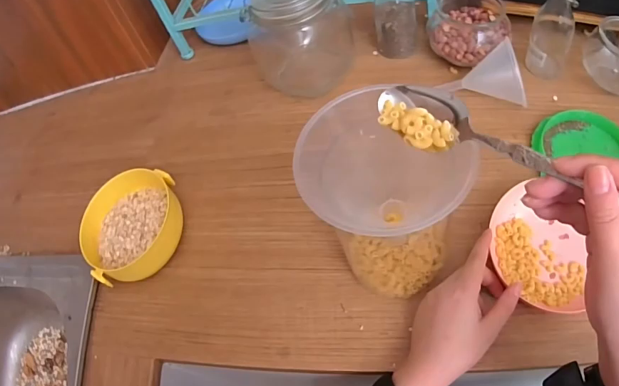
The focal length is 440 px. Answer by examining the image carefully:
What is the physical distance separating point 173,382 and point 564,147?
0.59 metres

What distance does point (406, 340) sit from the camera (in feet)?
1.25

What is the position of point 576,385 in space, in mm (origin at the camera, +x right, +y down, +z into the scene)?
(165, 119, 218)

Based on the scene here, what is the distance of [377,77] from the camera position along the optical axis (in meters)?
0.57

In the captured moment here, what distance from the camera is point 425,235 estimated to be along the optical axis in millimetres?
394

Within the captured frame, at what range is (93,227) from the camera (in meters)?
0.47

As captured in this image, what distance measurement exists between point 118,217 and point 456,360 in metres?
0.40

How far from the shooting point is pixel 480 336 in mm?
328

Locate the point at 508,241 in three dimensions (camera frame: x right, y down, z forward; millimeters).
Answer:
(192, 45, 393)

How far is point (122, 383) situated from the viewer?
419 millimetres

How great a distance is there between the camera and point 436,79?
0.54 meters

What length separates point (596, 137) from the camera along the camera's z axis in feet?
1.43

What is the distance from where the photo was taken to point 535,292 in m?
0.36

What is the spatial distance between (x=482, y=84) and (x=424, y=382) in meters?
0.36

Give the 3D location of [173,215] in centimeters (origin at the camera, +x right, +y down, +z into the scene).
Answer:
(-14.8, 2.2, 46.0)
